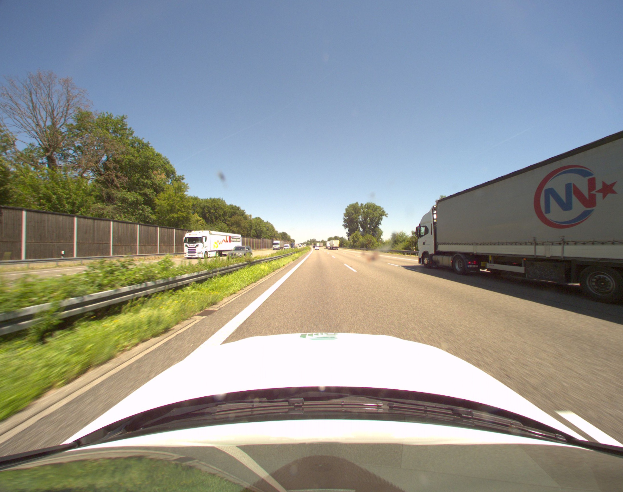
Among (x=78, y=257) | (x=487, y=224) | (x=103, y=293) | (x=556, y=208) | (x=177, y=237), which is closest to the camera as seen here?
(x=103, y=293)

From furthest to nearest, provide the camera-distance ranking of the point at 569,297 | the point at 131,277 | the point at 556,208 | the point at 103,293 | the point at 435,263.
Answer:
the point at 435,263 → the point at 556,208 → the point at 569,297 → the point at 131,277 → the point at 103,293

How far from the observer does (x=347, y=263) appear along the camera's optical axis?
65.5 ft

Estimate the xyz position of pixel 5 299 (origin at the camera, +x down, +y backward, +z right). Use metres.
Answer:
(0.72, -3.10, -4.13)

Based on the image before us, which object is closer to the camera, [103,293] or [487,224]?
[103,293]

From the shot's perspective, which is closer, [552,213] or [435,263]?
[552,213]

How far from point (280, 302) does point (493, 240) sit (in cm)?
884

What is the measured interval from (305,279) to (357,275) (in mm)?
2856

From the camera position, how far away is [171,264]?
261 inches

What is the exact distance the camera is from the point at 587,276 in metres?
6.22

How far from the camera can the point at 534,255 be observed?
7.69 m

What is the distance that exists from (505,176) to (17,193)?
107ft

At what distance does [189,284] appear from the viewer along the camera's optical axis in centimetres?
753

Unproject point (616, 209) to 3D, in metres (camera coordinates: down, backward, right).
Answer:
(-0.83, -5.54, 7.13)

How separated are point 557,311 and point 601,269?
2.26 meters

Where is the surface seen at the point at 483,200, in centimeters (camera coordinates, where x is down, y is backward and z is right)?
(-185, -995, 715)

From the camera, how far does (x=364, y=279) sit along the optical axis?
1061 centimetres

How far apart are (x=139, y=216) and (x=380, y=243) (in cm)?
5872

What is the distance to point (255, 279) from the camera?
34.3 ft

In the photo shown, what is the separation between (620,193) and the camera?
17.9 feet

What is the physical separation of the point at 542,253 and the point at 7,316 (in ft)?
39.6

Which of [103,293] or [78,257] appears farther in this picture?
[78,257]

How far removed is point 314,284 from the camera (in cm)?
948
